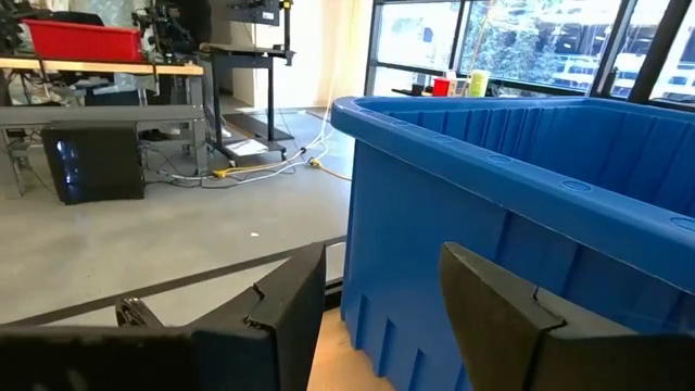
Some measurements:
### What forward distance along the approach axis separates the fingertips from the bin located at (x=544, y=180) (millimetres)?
22 millimetres

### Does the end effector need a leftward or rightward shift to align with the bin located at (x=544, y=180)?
Right

